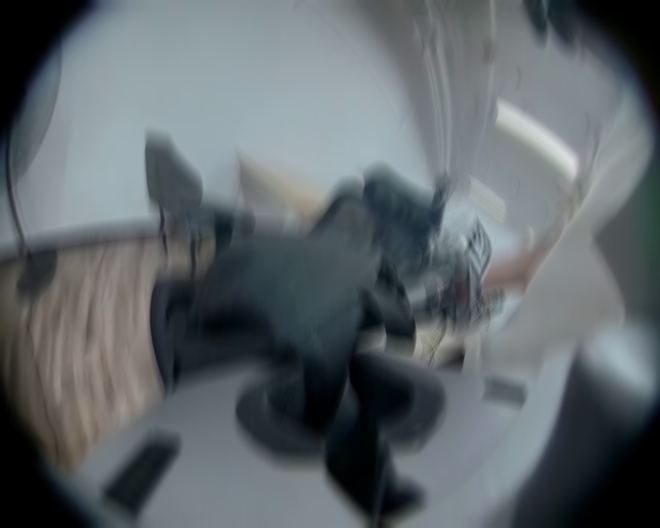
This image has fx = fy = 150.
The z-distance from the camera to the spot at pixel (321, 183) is 1.82 m.
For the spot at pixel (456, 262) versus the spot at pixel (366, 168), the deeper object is the spot at pixel (366, 168).
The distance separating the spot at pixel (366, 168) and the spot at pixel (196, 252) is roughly 2.42 m.
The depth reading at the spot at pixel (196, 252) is 1.01 m.
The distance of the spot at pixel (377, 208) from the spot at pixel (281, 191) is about 0.45 m.
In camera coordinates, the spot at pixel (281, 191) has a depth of 0.67 m.
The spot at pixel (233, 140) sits 0.89 m from the camera.
